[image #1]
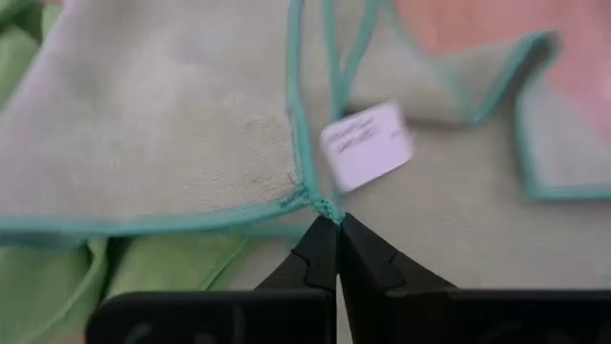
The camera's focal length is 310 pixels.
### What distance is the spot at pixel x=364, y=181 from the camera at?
16.7 centimetres.

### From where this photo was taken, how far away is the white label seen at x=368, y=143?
17.1 centimetres.

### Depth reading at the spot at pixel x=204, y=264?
15.3 centimetres.

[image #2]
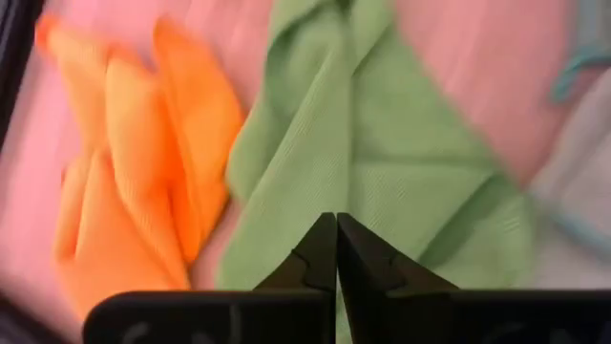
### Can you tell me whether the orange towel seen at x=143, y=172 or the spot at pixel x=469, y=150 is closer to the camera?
The spot at pixel x=469, y=150.

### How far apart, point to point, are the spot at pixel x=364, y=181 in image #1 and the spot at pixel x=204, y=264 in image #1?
9.2 centimetres.

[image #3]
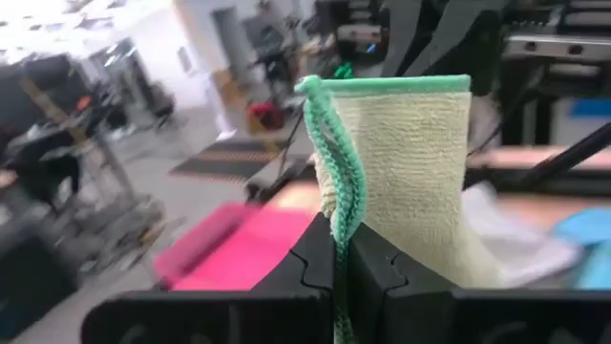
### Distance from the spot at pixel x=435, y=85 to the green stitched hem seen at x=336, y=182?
4.7 centimetres.

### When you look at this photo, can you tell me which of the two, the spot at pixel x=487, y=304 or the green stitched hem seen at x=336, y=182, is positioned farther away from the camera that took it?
The green stitched hem seen at x=336, y=182.

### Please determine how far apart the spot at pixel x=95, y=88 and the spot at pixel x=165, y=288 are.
297.9 centimetres.

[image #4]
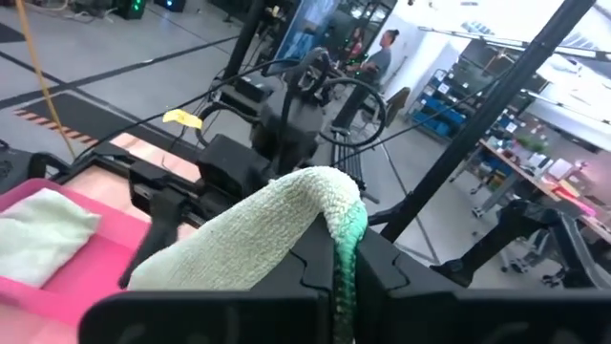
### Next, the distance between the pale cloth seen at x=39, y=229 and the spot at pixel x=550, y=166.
543.6 centimetres.

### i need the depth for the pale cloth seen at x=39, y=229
49.2 centimetres.

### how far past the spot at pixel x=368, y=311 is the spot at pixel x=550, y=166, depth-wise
424.5 centimetres.

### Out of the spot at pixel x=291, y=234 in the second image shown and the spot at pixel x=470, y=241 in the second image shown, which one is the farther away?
The spot at pixel x=291, y=234 in the second image shown.

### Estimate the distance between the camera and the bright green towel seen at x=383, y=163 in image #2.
18.2 centimetres.

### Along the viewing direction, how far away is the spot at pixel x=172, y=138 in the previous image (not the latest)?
459.6 centimetres.

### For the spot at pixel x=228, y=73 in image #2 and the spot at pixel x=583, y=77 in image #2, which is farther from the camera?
The spot at pixel x=228, y=73 in image #2.

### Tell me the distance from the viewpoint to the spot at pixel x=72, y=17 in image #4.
328.7 centimetres.

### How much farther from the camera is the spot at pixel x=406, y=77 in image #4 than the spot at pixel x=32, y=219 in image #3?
276.0 centimetres.

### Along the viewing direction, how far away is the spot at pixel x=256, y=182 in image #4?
27.8 centimetres.

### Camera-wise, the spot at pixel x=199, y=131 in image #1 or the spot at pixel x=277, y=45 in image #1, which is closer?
The spot at pixel x=199, y=131 in image #1.

